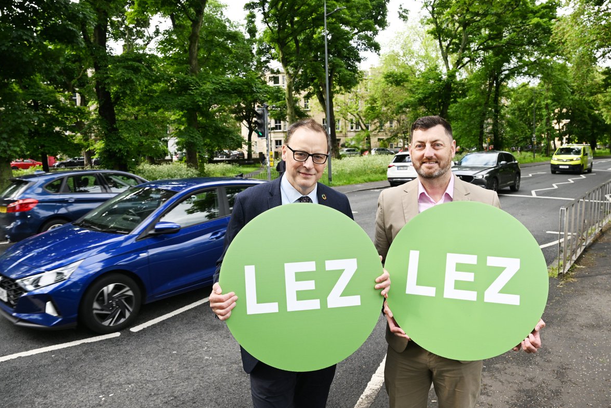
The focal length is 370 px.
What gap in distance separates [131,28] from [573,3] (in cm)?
2338

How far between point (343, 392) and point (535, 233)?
7473 mm

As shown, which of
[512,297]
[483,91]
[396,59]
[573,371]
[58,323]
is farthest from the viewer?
[396,59]

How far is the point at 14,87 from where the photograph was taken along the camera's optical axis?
1312 cm

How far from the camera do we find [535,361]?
10.5 feet

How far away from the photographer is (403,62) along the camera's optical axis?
124 ft

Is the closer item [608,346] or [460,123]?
[608,346]

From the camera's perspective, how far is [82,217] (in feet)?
16.6

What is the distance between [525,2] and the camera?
985 inches

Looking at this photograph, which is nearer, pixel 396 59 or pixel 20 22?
pixel 20 22

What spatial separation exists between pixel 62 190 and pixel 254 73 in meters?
12.1

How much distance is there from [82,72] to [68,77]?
62 cm

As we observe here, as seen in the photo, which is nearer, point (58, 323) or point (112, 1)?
point (58, 323)

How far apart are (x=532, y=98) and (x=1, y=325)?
175 feet

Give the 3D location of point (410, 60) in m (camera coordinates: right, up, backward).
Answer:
(10.86, 14.78, -37.93)

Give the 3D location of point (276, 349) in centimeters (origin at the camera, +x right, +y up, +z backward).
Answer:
(-13, -64, -161)

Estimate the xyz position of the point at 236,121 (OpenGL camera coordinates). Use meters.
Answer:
(-8.99, 10.73, -47.91)

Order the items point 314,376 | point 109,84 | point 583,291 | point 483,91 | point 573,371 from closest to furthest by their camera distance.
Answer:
point 314,376
point 573,371
point 583,291
point 109,84
point 483,91

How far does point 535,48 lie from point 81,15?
28232 mm

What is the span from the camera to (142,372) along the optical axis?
3.30m

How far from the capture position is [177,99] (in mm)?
15643

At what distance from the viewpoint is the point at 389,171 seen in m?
18.3

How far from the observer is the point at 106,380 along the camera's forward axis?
318cm
